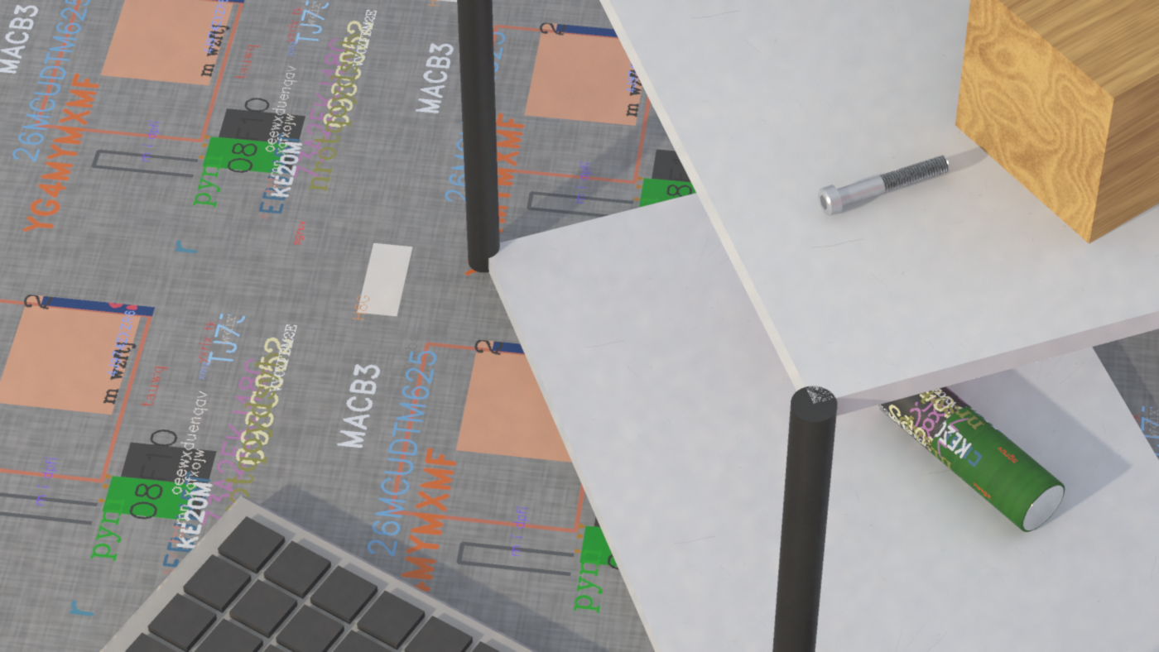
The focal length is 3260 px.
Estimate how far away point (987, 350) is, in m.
0.837
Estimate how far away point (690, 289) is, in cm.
117.8
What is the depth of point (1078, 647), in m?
1.074
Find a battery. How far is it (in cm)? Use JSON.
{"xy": [979, 455], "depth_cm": 110.3}
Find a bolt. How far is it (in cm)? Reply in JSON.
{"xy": [879, 184], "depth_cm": 86.8}
